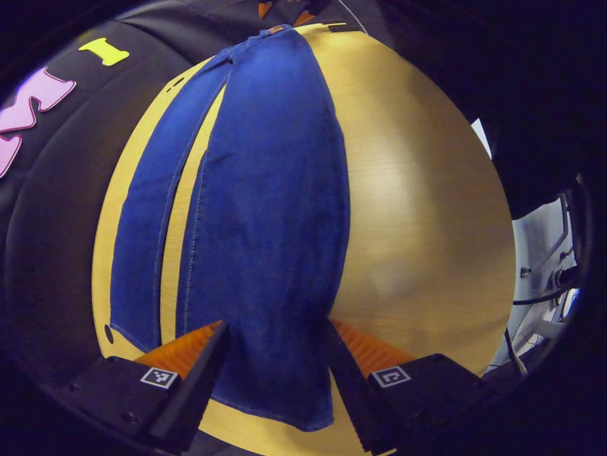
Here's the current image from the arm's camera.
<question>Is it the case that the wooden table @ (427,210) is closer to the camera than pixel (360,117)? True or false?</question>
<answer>True</answer>
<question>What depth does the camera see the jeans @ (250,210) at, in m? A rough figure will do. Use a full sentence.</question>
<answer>From the viewpoint of this photo, the jeans @ (250,210) is 0.17 m away.</answer>
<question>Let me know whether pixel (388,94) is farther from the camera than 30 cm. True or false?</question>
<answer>False</answer>
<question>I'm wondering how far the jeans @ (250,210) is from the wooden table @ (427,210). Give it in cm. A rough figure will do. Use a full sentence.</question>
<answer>The wooden table @ (427,210) and the jeans @ (250,210) sit about 14 cm from each other.</answer>
